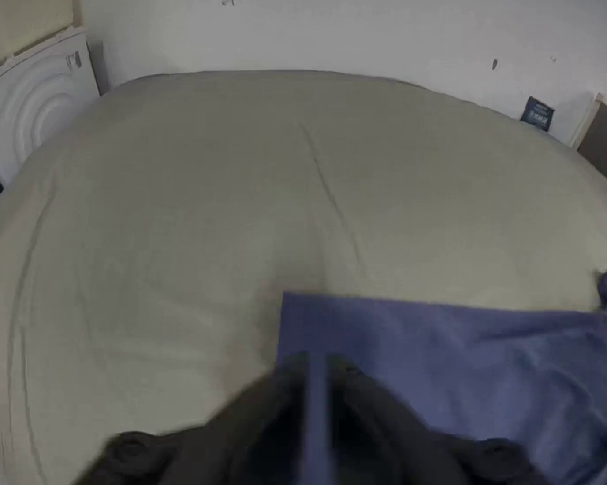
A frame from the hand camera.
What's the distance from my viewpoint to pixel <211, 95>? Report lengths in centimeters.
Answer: Pixel <211, 95> sits about 51.7 centimeters away.
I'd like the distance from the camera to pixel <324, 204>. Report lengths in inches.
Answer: Approximately 10.5 inches.
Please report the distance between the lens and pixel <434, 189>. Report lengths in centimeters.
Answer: About 29.6 centimeters from the camera.
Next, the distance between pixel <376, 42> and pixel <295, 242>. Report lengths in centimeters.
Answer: Roughly 83.0 centimeters.
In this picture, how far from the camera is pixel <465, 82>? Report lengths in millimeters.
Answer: 672 millimeters from the camera.
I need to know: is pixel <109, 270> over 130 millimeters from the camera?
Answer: Yes
